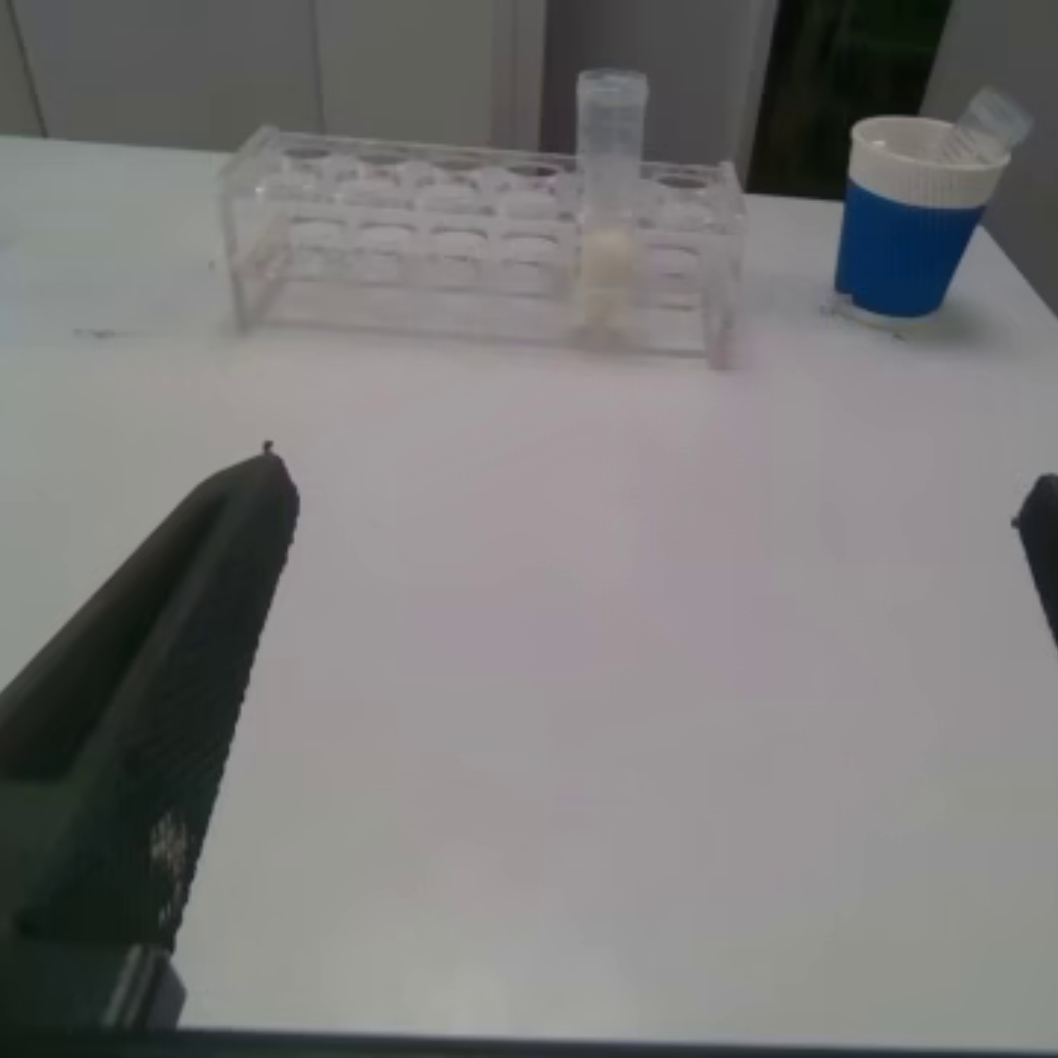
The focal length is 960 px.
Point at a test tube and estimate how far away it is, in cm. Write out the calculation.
Pixel: (615, 89)
Edge pixels: (611, 72), (611, 327)
Size in pixels = 327 - 72 = 255 px
True size ≈ 11.3 cm
Depth = focal length * true size / size in pixels = 960 * 11.3 / 255 = 42.5 cm
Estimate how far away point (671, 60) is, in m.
1.17
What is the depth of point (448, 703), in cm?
28.9
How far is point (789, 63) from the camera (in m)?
2.54
